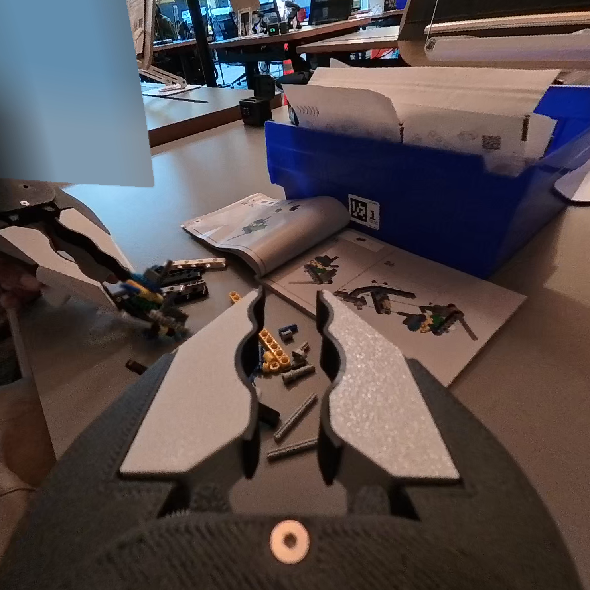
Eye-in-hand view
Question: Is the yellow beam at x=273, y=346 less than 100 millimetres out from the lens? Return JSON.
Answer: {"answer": false}

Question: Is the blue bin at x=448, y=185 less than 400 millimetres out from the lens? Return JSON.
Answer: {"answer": true}

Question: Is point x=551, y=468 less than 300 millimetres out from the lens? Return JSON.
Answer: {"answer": true}

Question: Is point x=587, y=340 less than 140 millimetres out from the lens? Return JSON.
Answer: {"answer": false}

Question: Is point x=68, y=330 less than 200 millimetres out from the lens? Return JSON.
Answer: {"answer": false}

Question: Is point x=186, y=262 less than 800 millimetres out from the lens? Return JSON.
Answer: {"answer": true}

